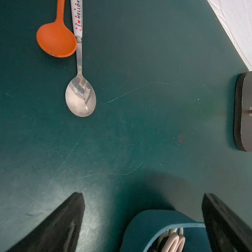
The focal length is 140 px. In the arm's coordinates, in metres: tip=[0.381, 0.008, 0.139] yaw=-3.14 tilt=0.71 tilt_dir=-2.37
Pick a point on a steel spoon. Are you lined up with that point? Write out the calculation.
Steel spoon: at (80, 98)
Where the gripper would land, going straight down: (97, 160)
Offset right in the image ≈ -0.025 m
Offset up in the image ≈ 0.079 m
Image right, in the arm's axes = (cos(yaw), sin(yaw)) = (cos(-3.14), sin(-3.14)) = (-1.000, -0.002)
Image up, in the arm's axes = (-sin(yaw), cos(yaw)) = (0.002, -1.000)
Move = offset right * image right + offset up * image up = -0.025 * (-1.000, -0.002) + 0.079 * (0.002, -1.000) = (0.025, -0.079) m
Goal = tip + move = (0.381, 0.008) + (0.025, -0.079) = (0.406, -0.071) m
Distance to move = sqrt(0.025^2 + (-0.079)^2) = 0.083 m
Lined up (within 0.02 m)? 0.083 >= 0.02, so no
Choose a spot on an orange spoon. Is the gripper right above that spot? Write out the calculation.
Orange spoon: at (57, 39)
Where the gripper would land, going straight down: (97, 160)
Offset right in the image ≈ -0.050 m
Offset up in the image ≈ 0.144 m
Image right, in the arm's axes = (cos(yaw), sin(yaw)) = (cos(-3.14), sin(-3.14)) = (-1.000, -0.002)
Image up, in the arm's axes = (-sin(yaw), cos(yaw)) = (0.002, -1.000)
Move = offset right * image right + offset up * image up = -0.050 * (-1.000, -0.002) + 0.144 * (0.002, -1.000) = (0.050, -0.144) m
Goal = tip + move = (0.381, 0.008) + (0.050, -0.144) = (0.431, -0.136) m
Distance to move = sqrt(0.050^2 + (-0.144)^2) = 0.152 m
Lined up (within 0.02 m)? 0.152 >= 0.02, so no
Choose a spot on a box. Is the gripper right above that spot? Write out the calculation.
Box: at (153, 220)
Where the gripper would land, going straight down: (97, 160)
Offset right in the image ≈ 0.070 m
Offset up in the image ≈ -0.081 m
Image right, in the arm's axes = (cos(yaw), sin(yaw)) = (cos(-3.14), sin(-3.14)) = (-1.000, -0.002)
Image up, in the arm's axes = (-sin(yaw), cos(yaw)) = (0.002, -1.000)
Move = offset right * image right + offset up * image up = 0.070 * (-1.000, -0.002) + (-0.081) * (0.002, -1.000) = (-0.070, 0.081) m
Goal = tip + move = (0.381, 0.008) + (-0.070, 0.081) = (0.311, 0.089) m
Distance to move = sqrt((-0.070)^2 + 0.081^2) = 0.107 m
Lined up (within 0.02 m)? 0.107 >= 0.02, so no
